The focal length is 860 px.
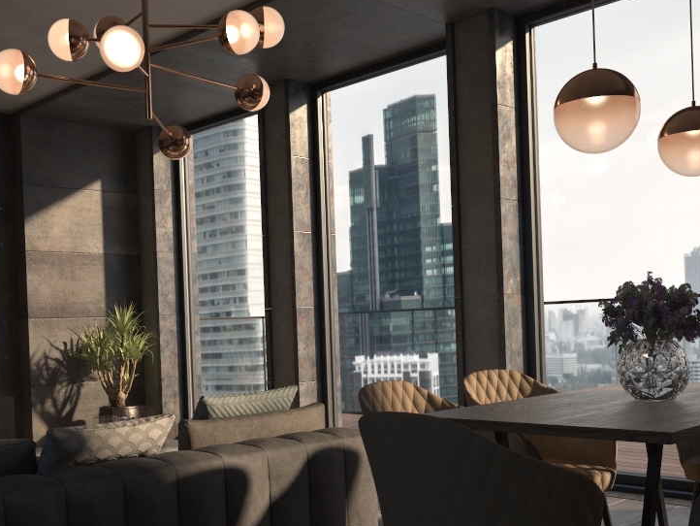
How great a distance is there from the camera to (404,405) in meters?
3.11

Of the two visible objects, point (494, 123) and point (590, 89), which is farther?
point (494, 123)

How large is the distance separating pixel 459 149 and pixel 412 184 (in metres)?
0.68

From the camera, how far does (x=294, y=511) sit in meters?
3.25

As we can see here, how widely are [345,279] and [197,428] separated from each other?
3586 millimetres

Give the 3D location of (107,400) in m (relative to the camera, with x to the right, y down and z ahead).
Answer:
(-2.31, 1.30, 7.95)

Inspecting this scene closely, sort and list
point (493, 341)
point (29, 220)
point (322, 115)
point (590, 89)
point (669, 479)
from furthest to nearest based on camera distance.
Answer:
point (29, 220)
point (322, 115)
point (493, 341)
point (669, 479)
point (590, 89)

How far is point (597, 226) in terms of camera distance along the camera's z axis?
17.7ft

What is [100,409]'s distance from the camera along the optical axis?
7.54m

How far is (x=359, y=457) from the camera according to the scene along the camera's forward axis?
3.55 m

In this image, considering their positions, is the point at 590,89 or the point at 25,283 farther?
the point at 25,283

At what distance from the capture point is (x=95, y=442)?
2.88 meters

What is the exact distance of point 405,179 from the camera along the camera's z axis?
6438 millimetres

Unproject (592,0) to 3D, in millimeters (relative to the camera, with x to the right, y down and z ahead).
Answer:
(698, -752, 2593)

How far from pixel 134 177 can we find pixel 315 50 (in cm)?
291

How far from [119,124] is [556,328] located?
4.66 m

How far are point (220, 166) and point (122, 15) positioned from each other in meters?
2.55

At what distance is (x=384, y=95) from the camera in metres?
6.60

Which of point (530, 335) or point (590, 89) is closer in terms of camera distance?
point (590, 89)

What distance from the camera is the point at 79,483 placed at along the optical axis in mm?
2640

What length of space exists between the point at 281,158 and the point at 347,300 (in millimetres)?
1265

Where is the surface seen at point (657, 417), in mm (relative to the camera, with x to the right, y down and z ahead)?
(808, 408, 2276)

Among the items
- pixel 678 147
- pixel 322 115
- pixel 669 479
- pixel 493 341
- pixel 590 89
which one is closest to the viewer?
pixel 590 89
